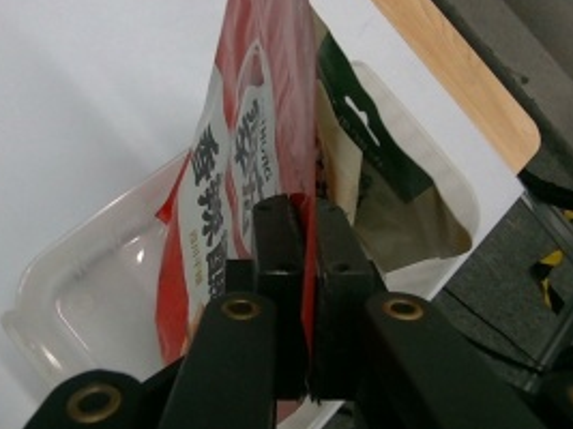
Could you tell me how far apart the spot at column 101, row 331 and the spot at column 144, row 159 really are in centimetres?
Answer:
11.3 cm.
Guess how far the spot at column 292, row 247 is from the lens. (Unit: centimetres)
Answer:
8.8 cm.
How far does the camera sit from the spot at column 563, row 89 in centimetres?
Answer:
146.3 cm.
I'm trying to tell which is farther from the camera, the spot at column 101, row 331 or the spot at column 198, row 74.
Answer:
The spot at column 198, row 74.
Order the spot at column 357, row 391 and the spot at column 518, row 354 by distance to the camera: which is closest?
Answer:
The spot at column 357, row 391.
Where along the depth axis is the spot at column 144, row 159, counting from the camera in centimetres?
Answer:
30.7 cm.
I want to know how far the spot at column 292, row 247 is from the spot at column 563, row 89. (Unit: centimetres)
Answer:
165.6 cm.
